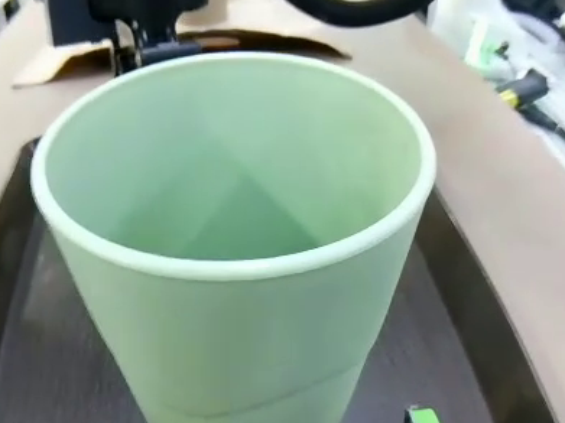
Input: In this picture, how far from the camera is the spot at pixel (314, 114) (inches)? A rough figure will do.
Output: approximately 6 in
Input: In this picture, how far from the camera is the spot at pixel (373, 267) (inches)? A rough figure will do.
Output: approximately 4 in
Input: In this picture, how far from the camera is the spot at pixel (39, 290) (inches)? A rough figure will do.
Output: approximately 11 in
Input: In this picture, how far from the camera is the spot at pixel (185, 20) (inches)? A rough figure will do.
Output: approximately 24 in
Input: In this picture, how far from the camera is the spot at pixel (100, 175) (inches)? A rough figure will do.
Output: approximately 5 in
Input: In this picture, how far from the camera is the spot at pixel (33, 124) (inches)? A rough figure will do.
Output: approximately 18 in
